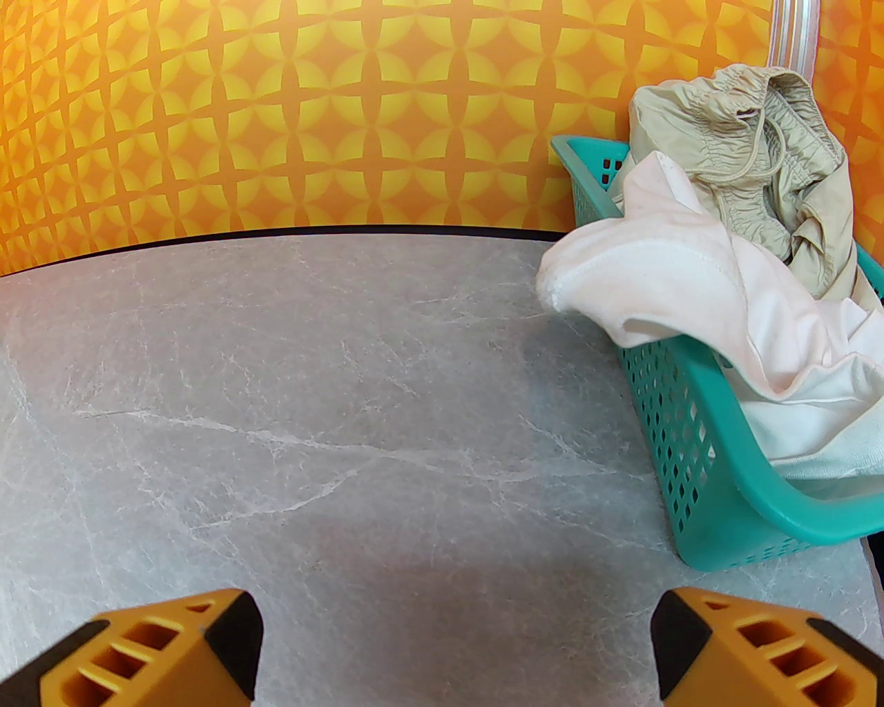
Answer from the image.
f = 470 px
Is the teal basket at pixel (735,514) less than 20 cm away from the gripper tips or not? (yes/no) Yes
